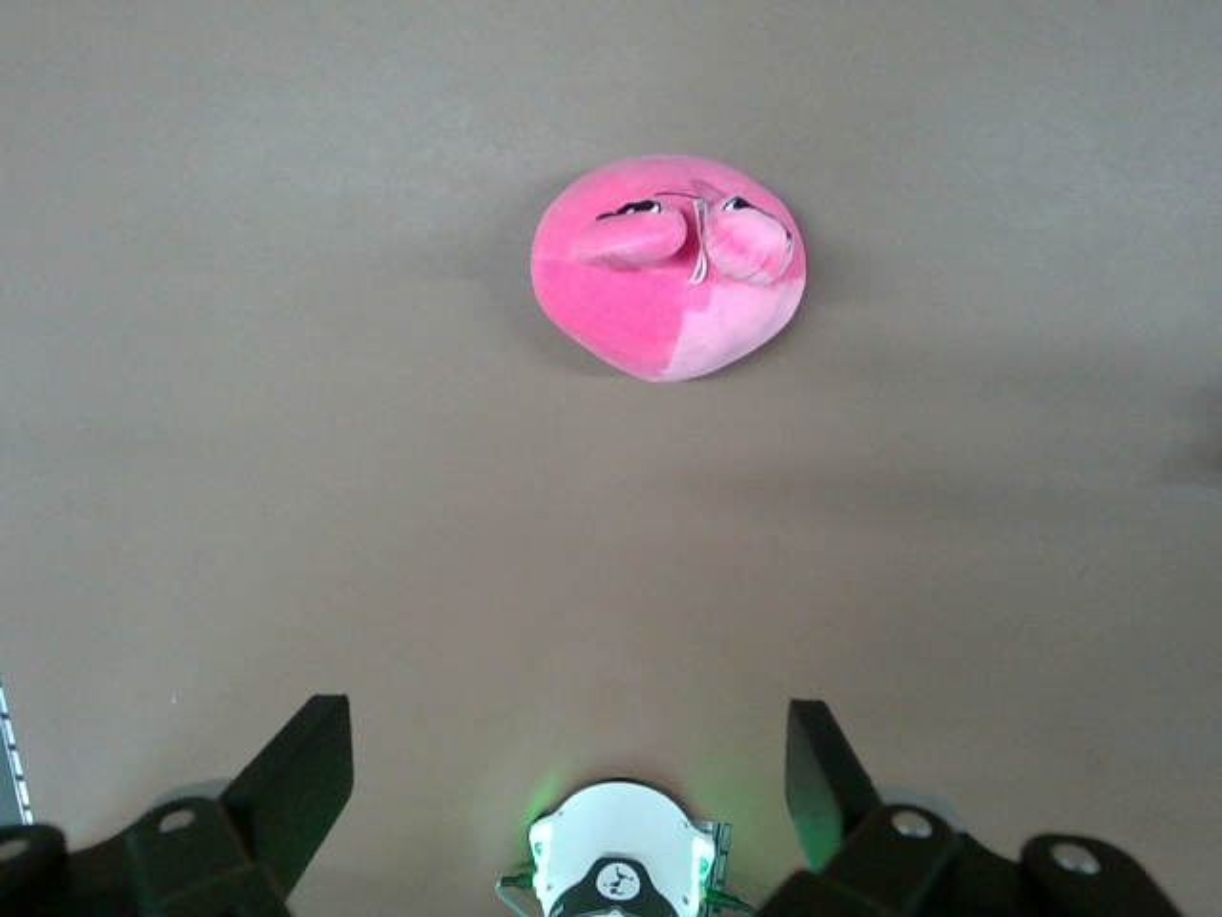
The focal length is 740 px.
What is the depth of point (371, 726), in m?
0.714
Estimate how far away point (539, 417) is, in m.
0.605
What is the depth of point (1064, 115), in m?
0.507
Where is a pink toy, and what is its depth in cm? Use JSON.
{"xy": [669, 262], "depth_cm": 42.1}
